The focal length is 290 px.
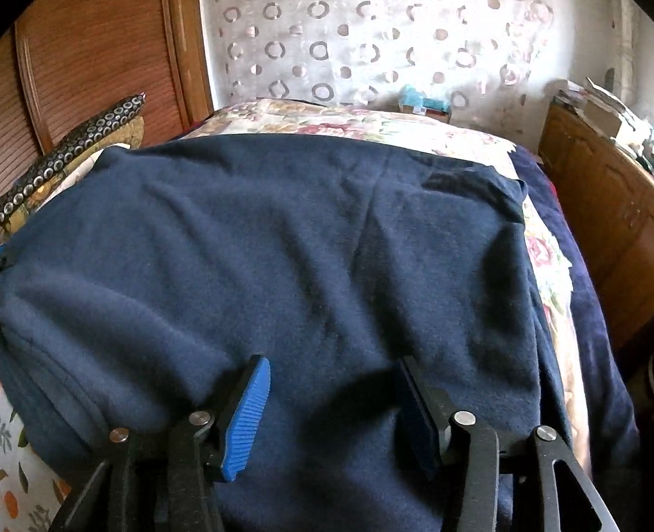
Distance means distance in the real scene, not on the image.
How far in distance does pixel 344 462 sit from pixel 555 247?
80.1 centimetres

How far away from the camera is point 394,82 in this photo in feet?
5.67

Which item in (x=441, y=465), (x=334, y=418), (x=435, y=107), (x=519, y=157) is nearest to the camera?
(x=441, y=465)

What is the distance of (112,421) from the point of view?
0.307 ft

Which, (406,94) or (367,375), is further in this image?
(406,94)

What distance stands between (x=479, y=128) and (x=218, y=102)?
1.91m

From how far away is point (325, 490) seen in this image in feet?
0.28

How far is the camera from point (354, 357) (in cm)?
12.0

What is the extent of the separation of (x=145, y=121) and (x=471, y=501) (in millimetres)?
1308

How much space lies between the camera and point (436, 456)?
64mm

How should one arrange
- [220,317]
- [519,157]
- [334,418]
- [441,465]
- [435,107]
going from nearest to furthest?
[441,465], [334,418], [220,317], [519,157], [435,107]

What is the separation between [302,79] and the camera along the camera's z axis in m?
1.83

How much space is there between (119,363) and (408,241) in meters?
0.16

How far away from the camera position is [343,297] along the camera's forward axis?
14.0 cm

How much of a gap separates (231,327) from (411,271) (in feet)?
0.29

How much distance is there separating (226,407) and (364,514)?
5.9 cm

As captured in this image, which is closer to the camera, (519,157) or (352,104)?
(519,157)

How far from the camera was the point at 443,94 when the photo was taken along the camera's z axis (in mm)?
1683

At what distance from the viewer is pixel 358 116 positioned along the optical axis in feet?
4.09

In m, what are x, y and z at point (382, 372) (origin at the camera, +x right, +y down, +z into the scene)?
(0.022, 0.042, 0.115)

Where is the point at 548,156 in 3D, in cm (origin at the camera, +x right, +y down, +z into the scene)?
(143.5, -77.2, 152.9)

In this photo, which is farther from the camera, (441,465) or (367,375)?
(367,375)

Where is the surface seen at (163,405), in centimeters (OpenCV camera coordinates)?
(-6.8, 5.6, 10.4)
